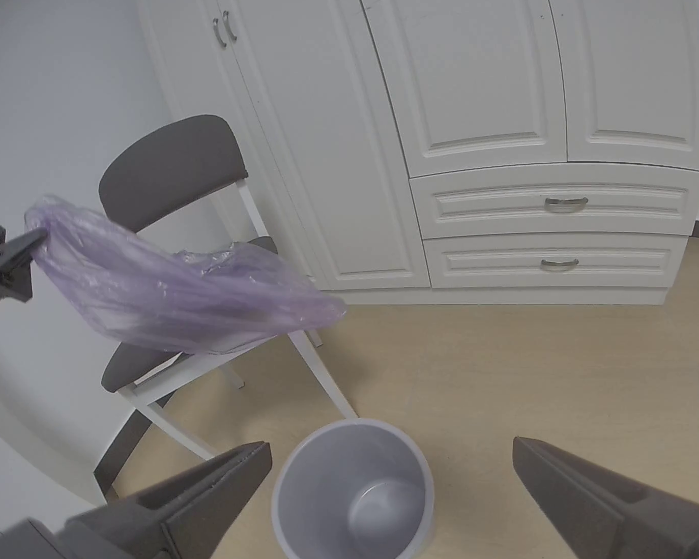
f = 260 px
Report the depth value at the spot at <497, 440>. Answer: 0.441 m
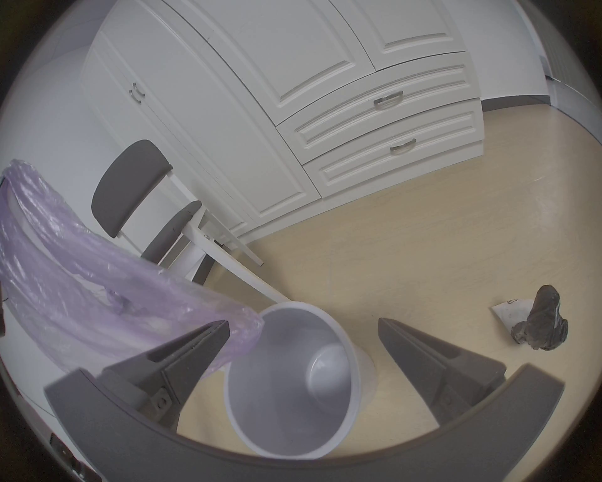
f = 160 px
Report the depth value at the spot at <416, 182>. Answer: 0.572 m
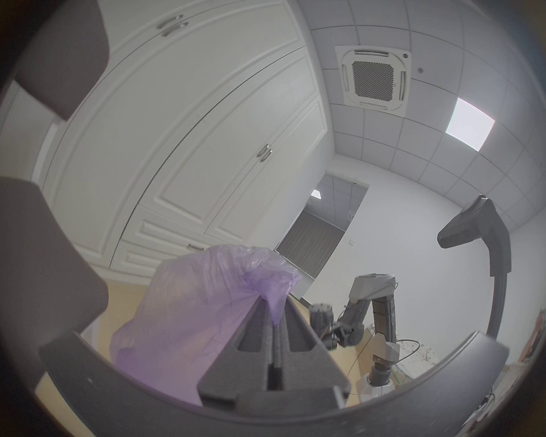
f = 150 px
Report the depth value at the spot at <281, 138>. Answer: 0.899 m
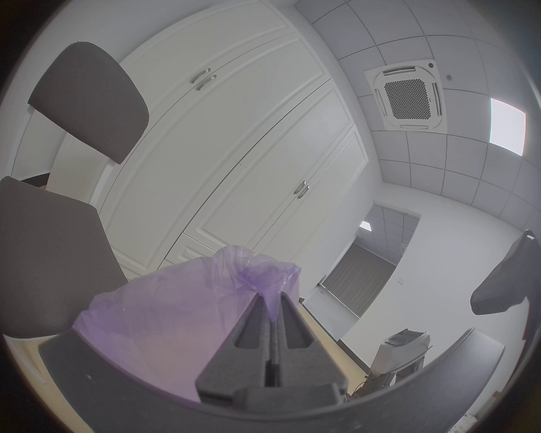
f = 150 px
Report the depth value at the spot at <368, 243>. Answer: 5.166 m
